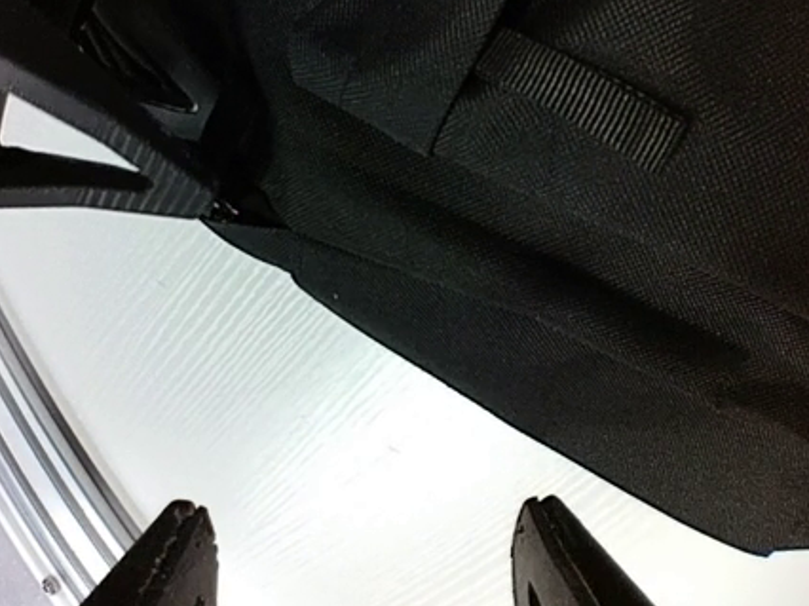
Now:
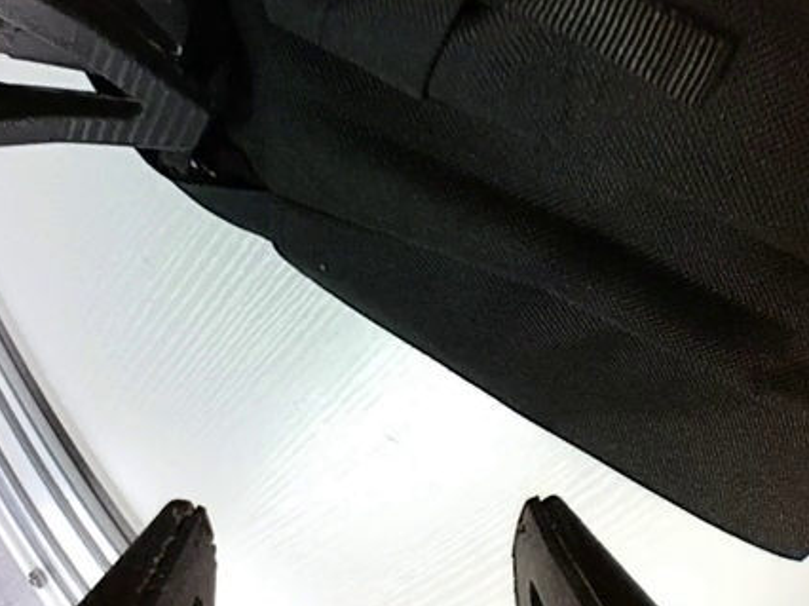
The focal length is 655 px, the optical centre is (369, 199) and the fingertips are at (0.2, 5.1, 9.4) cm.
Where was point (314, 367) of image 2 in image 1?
[320, 383]
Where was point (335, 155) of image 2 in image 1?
[349, 199]
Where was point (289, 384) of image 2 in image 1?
[297, 399]
